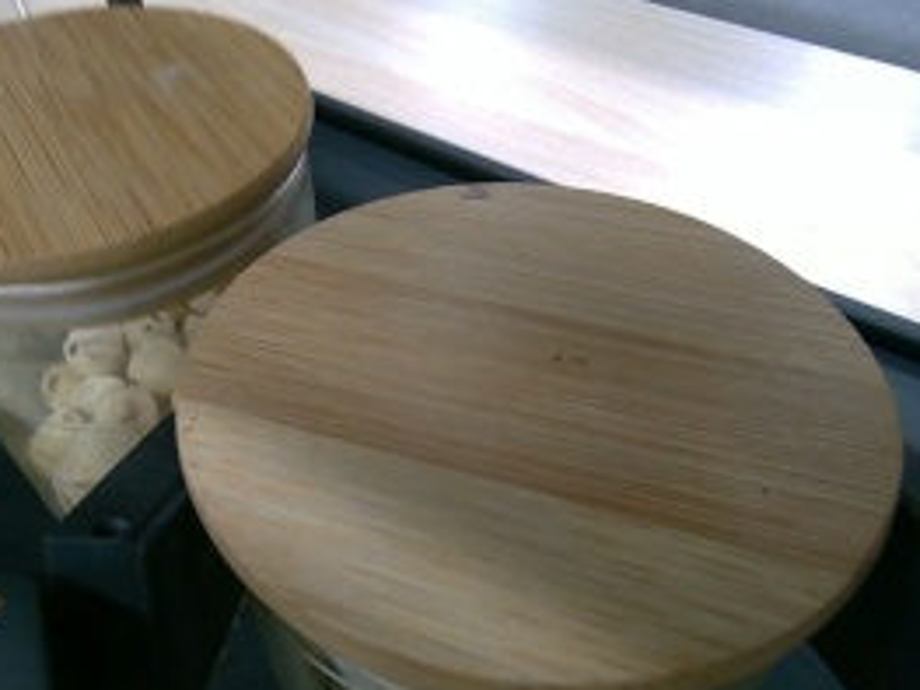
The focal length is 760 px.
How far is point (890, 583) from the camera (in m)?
0.077
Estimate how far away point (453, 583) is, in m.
0.063
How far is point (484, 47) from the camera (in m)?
0.421
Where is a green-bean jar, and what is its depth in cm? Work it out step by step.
Position in the image: (522, 495)
Edge pixels: (194, 497), (897, 497)
Span in the image = 897 - 194 = 703 px
Actual span ≈ 6.3 cm
Depth = focal length · actual span / span in the image = 760 · 6.3 / 703 = 6.8 cm
